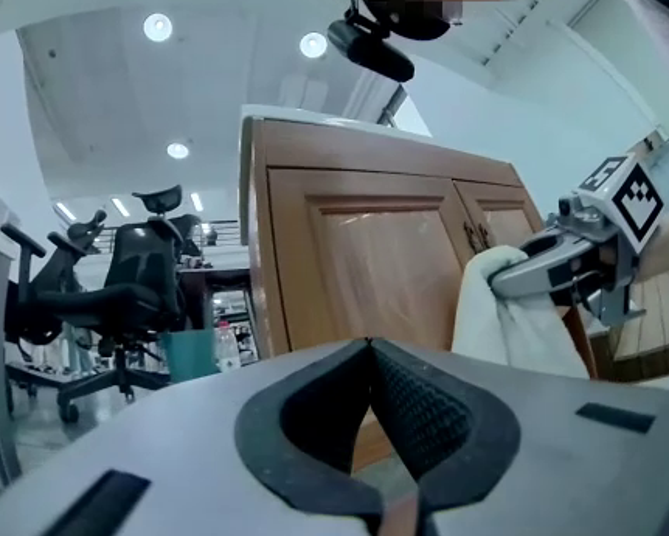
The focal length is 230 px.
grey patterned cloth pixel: No grey patterned cloth in view.
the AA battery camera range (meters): AA battery not found.
Distance (the spot at pixel (483, 115), the cloth seen at (513, 320)) (meters): 3.697
